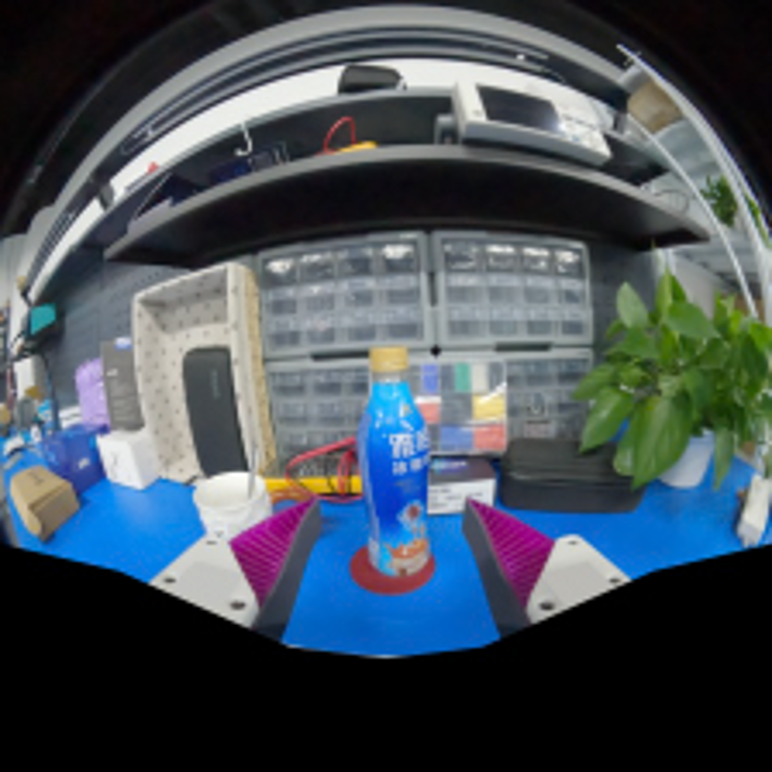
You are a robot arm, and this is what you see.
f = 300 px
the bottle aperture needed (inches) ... 2.0
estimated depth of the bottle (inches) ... 8.8
